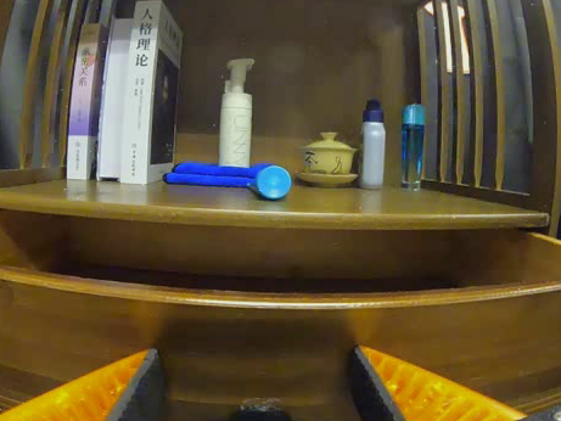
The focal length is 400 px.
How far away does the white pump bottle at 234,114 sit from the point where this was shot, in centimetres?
The camera is 53 centimetres from the white pump bottle at 234,114.
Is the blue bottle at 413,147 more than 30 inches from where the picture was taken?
no
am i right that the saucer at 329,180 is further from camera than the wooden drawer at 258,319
yes
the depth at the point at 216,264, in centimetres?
Approximately 47 centimetres.
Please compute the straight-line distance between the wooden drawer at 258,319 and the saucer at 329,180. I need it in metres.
I get 0.41 metres.
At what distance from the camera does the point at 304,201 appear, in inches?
Maybe 15 inches.
